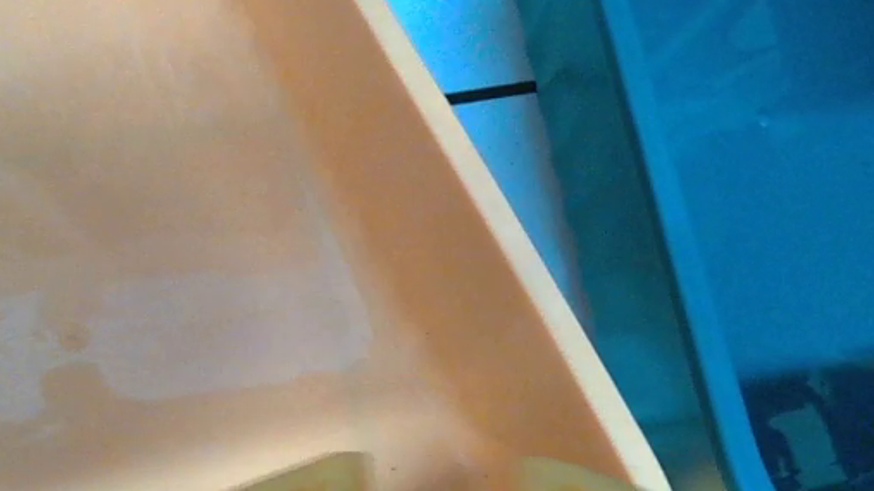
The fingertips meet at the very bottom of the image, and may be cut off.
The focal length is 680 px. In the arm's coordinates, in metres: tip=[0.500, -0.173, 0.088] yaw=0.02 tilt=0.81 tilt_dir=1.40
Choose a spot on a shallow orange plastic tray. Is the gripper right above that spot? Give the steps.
Shallow orange plastic tray: at (200, 236)
Going straight down, the gripper lands at: (378, 483)
Error right in the picture: about -0.046 m
Error up in the picture: about 0.057 m
Picture right, in the arm's axes = (cos(yaw), sin(yaw)) = (cos(0.02), sin(0.02)) = (1.000, 0.020)
Picture up, in the arm's axes = (-sin(yaw), cos(yaw)) = (-0.020, 1.000)
Move = error right * picture right + error up * picture up = -0.046 * (1.000, 0.020) + 0.057 * (-0.020, 1.000) = (-0.047, 0.056) m
New position = tip + move = (0.500, -0.173) + (-0.047, 0.056) = (0.453, -0.117) m
Length of the move = sqrt((-0.047)^2 + 0.056^2) = 0.073 m
Lined up (within 0.02 m)? 0.073 >= 0.02, so no
